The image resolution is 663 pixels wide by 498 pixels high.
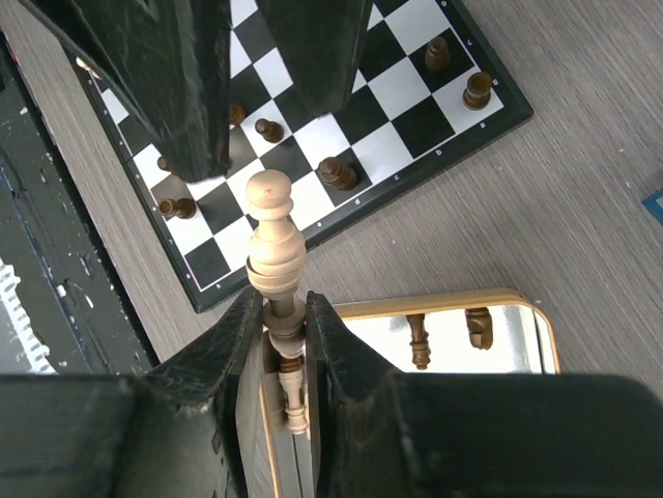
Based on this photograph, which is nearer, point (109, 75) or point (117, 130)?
point (109, 75)

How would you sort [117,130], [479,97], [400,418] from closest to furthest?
[400,418] < [479,97] < [117,130]

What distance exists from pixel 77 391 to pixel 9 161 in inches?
19.45

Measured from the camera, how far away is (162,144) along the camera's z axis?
0.10 meters

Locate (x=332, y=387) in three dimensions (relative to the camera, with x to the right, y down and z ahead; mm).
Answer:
(0, 22, 73)

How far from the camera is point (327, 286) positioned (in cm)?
34.5

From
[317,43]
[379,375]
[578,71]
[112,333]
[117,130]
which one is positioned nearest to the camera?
[379,375]

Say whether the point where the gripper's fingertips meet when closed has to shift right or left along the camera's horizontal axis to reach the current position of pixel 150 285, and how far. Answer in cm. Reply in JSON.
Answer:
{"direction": "left", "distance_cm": 14.3}

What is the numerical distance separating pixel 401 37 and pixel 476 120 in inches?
3.02

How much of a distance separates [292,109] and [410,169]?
0.10 metres

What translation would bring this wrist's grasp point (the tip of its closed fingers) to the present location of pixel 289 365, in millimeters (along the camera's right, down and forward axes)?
(-16, 69, 183)

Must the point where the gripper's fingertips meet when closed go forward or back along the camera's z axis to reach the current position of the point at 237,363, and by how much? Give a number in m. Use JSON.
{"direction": "back", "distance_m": 0.065}

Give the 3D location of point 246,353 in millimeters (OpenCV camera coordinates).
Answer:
(-18, 21, 90)

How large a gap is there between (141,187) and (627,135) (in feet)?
1.15

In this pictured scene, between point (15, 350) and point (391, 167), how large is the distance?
0.40 m

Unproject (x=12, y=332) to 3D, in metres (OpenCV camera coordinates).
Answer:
(-0.317, 0.083, 0.417)

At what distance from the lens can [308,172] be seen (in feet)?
1.08

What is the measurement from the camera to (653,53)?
29.3 centimetres

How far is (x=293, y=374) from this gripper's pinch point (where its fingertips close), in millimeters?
198

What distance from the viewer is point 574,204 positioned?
0.30 m

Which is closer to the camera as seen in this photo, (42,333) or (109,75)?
(109,75)

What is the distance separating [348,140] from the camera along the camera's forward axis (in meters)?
0.32

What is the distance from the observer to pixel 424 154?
0.31 m

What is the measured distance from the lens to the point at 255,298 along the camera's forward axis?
134 millimetres

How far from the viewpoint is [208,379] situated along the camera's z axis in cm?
7.6

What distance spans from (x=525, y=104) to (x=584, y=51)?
0.170ft

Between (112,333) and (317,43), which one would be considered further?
(112,333)
